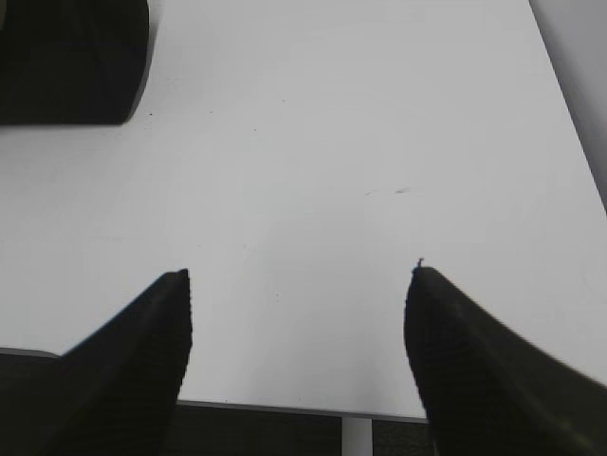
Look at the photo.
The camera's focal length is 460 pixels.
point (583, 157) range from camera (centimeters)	41.8
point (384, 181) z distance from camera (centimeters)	39.3
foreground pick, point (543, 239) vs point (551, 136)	point (543, 239)
